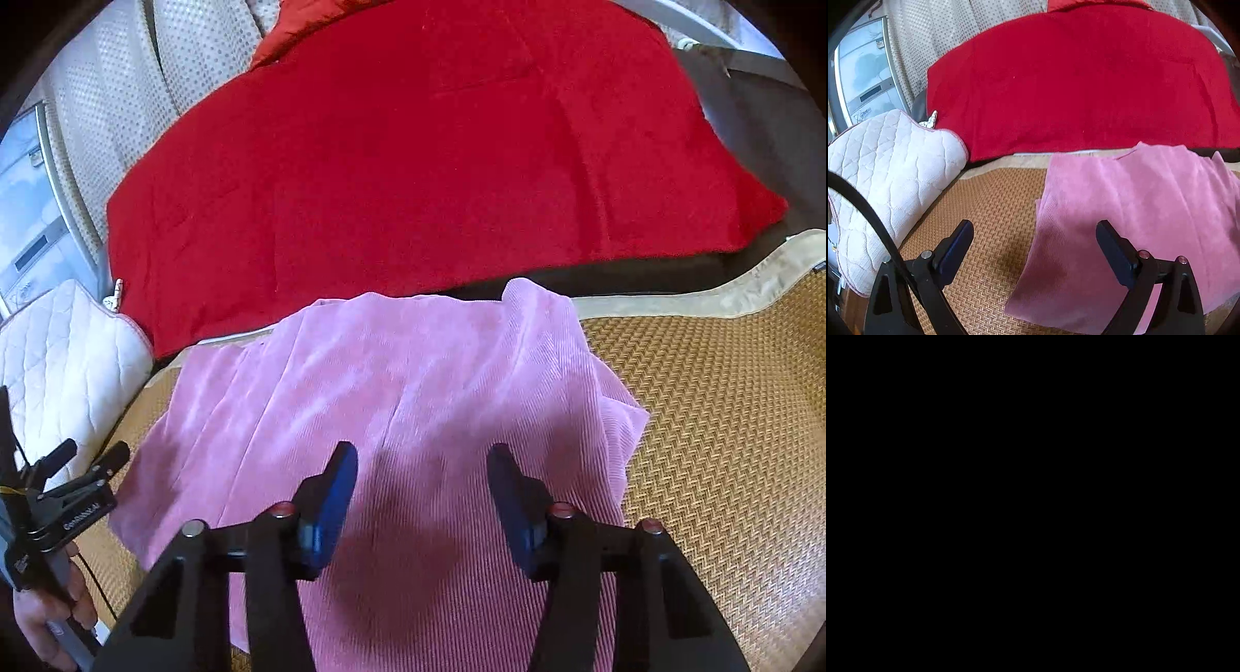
the blanket at pixel 413,155 z-depth = 0.332 m
depth offset the spot at pixel 544,106 relative to the spot at pixel 441,521 = 0.141 m
greater camera distance (the spot at pixel 189,371, the garment at pixel 413,393) = The spot at pixel 189,371
the spot at pixel 618,299 z-depth = 0.287 m
camera depth of the spot at pixel 401,511 = 0.138 m
lens-to-spot at pixel 227,170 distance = 0.397 m
depth of the spot at pixel 666,474 = 0.142 m
